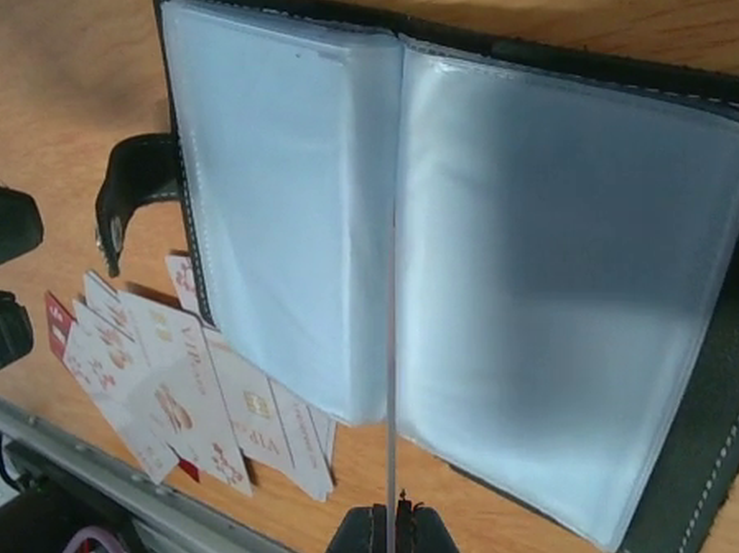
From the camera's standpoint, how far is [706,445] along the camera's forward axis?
0.114m

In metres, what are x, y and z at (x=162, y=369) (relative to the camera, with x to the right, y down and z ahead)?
(-0.084, 0.038, 0.264)

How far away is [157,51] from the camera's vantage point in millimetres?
180

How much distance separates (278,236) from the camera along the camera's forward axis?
15.3 centimetres

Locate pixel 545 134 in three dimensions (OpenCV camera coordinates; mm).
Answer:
(28, -23, 105)

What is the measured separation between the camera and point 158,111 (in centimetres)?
19.2

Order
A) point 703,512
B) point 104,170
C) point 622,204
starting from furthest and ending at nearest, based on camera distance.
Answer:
point 104,170, point 703,512, point 622,204

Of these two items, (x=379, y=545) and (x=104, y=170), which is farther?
(x=104, y=170)

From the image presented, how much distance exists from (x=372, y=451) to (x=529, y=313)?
0.093m

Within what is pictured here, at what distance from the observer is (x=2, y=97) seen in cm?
26.0

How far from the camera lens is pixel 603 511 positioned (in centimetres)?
13.1

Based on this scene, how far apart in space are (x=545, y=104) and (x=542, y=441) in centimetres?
7.0

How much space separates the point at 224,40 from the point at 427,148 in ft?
0.168

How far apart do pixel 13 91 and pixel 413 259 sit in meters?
0.197

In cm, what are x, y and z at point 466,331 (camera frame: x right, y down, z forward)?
(2.0, 1.2, 13.4)

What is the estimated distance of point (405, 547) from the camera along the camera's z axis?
0.252ft

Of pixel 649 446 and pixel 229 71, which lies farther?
pixel 229 71

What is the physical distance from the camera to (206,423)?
0.850 feet

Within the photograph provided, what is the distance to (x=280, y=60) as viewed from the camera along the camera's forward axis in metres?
0.129

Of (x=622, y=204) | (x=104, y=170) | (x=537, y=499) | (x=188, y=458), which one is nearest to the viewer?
(x=622, y=204)

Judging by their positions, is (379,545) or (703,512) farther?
(703,512)

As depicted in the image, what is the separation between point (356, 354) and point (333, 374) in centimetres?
1.1

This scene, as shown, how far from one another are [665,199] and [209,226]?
4.57 inches
